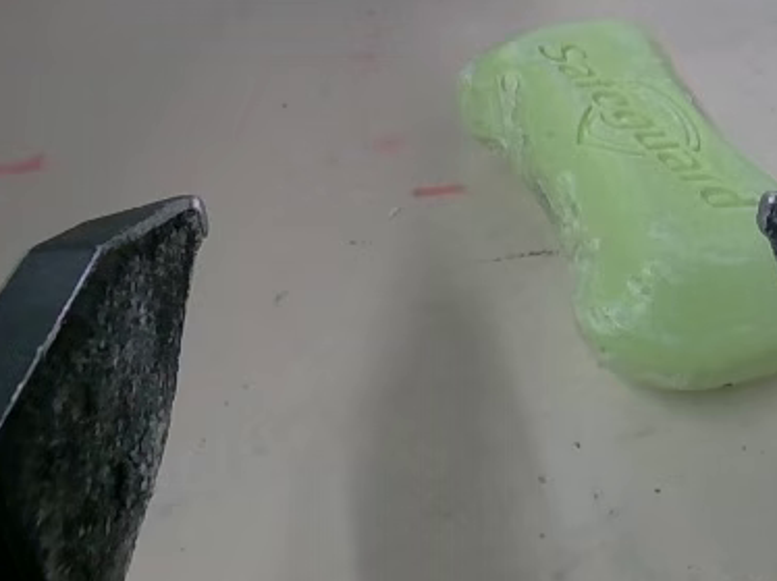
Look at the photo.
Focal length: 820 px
Judging by the image, how wide do you think the green soap bar is? (Unit: metres) Number only.
Answer:
0.039
What is the depth value of the green soap bar? (Unit: metres) Number only.
Answer:
0.145
